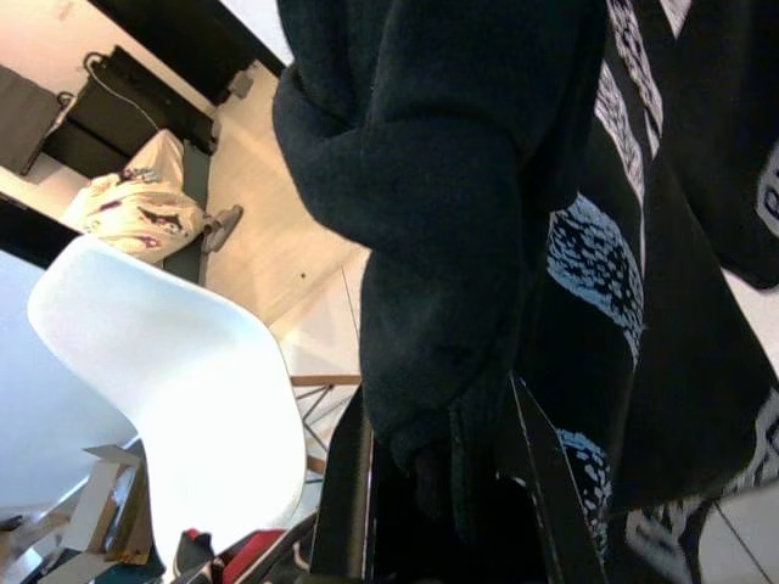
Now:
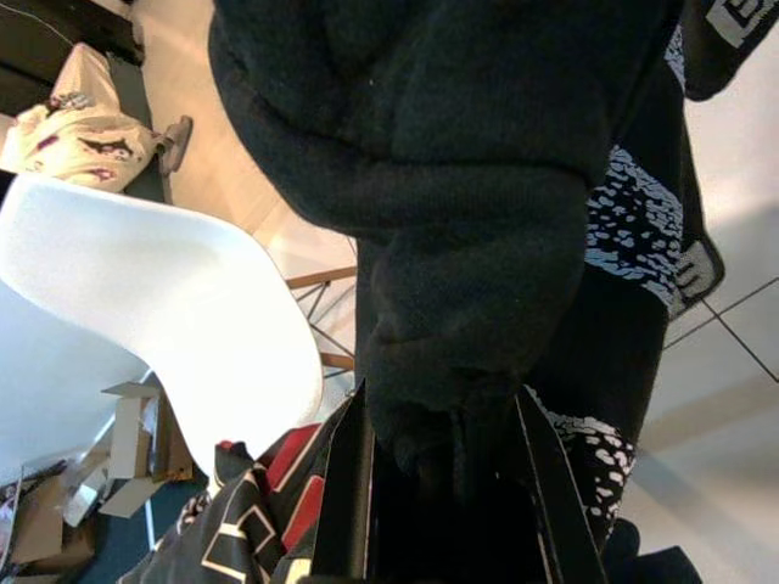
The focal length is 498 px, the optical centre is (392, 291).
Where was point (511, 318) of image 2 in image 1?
on the gripper
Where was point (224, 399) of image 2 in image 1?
[200, 484]
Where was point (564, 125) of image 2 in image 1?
on the gripper
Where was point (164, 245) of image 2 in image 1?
[186, 321]
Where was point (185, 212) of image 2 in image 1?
[209, 293]
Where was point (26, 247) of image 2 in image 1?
[61, 299]
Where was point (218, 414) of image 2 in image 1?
[190, 498]
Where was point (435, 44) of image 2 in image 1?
on the gripper
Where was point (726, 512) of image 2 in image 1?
out of view
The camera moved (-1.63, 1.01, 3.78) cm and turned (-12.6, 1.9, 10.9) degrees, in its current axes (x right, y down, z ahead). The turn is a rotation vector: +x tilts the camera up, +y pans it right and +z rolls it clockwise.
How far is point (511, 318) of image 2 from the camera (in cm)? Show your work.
Same point in image 1: it moves with the camera, so can't triangulate
Depth by eye ≈ 6.1 cm
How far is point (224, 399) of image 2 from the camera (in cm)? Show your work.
Same point in image 1: (200, 484)
Lens distortion: small
With the camera's turn undone = (200, 484) rotated by (12.6, -1.9, -10.9) degrees = (222, 400)
Shift in x = 222 - 224 = -2 px, too small to triangulate
Depth by eye ≈ 91.7 cm
